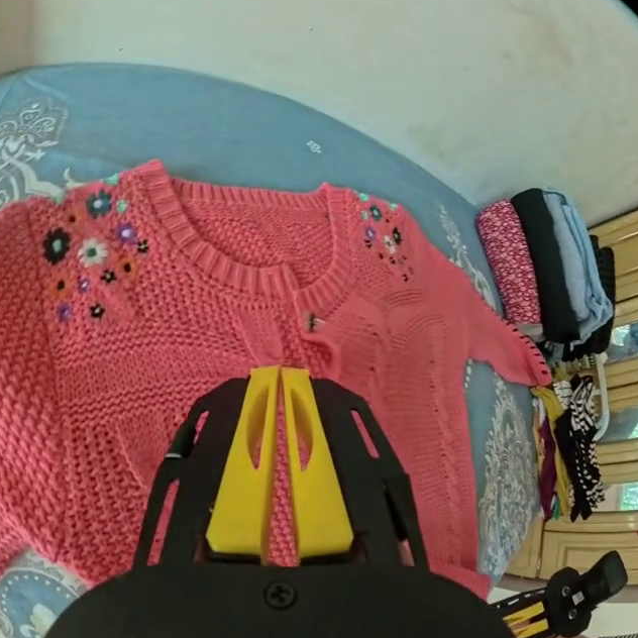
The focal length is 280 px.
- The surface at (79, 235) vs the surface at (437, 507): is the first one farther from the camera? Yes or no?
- no
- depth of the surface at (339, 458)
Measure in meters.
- 0.078 m
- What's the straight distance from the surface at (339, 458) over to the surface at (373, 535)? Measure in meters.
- 0.026 m
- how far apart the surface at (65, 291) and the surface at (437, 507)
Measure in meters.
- 0.410 m
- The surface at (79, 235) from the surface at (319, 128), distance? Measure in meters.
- 0.386 m
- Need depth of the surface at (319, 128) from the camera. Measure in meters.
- 0.406 m
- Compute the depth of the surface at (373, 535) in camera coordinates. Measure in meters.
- 0.055 m
